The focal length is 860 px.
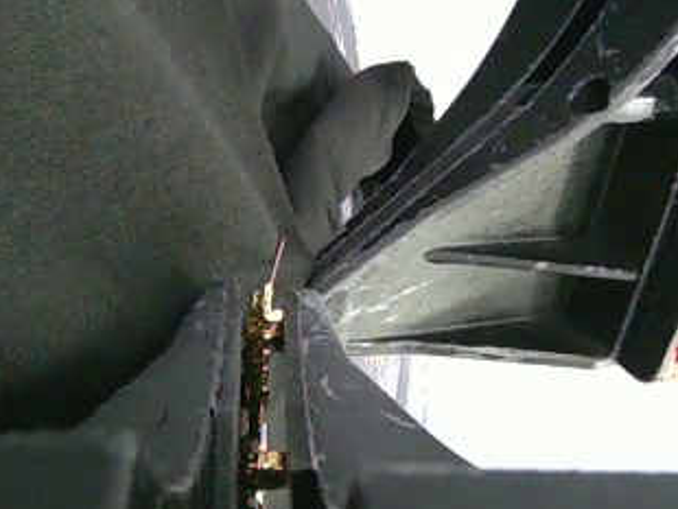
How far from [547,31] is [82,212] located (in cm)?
11.8

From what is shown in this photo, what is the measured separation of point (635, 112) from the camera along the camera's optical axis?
179 mm

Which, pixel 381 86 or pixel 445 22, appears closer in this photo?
pixel 381 86

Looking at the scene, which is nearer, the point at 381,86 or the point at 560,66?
the point at 560,66

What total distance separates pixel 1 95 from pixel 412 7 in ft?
1.67

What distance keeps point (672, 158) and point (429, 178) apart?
5.2cm

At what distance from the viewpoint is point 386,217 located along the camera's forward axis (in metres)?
0.19

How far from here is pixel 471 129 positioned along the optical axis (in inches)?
7.52

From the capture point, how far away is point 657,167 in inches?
7.50

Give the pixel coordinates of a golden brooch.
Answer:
[261,396]

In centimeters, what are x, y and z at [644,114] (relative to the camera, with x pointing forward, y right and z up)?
(18.0, 6.3, 2.9)

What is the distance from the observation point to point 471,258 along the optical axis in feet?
0.62

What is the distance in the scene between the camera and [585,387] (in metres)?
0.77

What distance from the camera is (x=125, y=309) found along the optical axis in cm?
13.4

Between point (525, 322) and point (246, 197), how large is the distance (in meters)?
0.08

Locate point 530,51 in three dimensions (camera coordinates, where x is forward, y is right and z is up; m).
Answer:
(0.194, 0.043, 0.046)

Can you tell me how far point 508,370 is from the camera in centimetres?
77.6

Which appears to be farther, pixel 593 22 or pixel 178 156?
pixel 593 22
